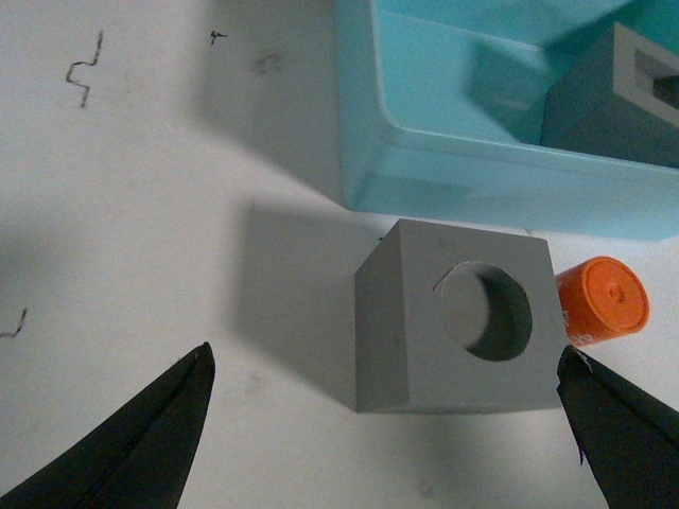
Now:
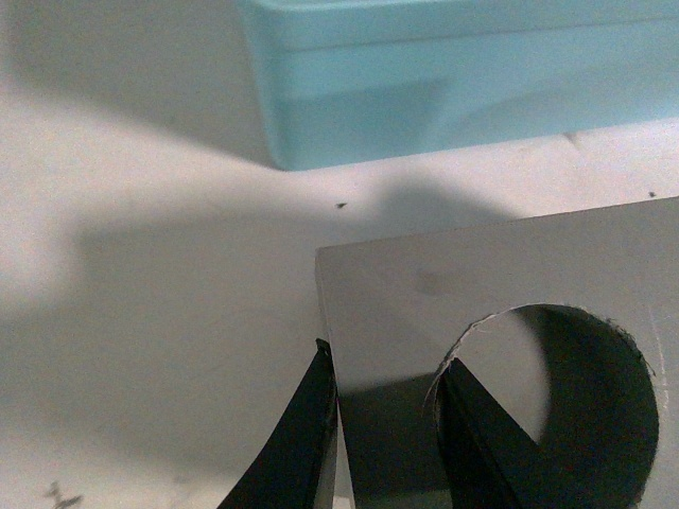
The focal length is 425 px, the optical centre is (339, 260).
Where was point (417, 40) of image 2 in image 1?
[455, 155]
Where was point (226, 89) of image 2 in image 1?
[323, 153]
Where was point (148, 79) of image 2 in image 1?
[277, 134]
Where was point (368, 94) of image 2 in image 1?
[421, 175]
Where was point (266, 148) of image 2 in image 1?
[341, 194]
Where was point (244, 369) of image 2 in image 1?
[305, 320]
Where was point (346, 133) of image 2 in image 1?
[399, 194]
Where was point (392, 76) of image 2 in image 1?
[437, 169]
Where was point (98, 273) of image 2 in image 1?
[227, 240]
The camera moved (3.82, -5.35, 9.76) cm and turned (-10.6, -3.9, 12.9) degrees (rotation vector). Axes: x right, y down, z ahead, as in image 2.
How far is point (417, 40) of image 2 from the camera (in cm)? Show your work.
Match in image 1: (455, 155)
Lens distortion: small
With the camera's turn undone = (455, 155) rotated by (10.6, 3.9, -12.9) degrees = (458, 34)
Parallax in x = 458 − 417 = 41 px
Pixels from centre = 458 − 339 = 119 px
Depth = (focal length × move right − pixels from centre × move ahead) / parallax = (425 × 3.82 − 119 × 9.76) / 41 = (1623.5 − 1161.44) / 41 = 462.06 / 41 = 11.3 cm
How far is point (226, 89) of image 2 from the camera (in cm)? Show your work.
Match in image 1: (323, 153)
Lens distortion: small
With the camera's turn undone = (323, 153) rotated by (10.6, 3.9, -12.9) degrees = (317, 69)
Parallax in x = 317 − 226 = 91 px
Pixels from centre = 317 − 339 = -22 px
Depth = (focal length × move right − pixels from centre × move ahead) / parallax = (425 × 3.82 − (-22) × 9.76) / 91 = (1623.5 − (-214.72)) / 91 = 1838.22 / 91 = 20.2 cm
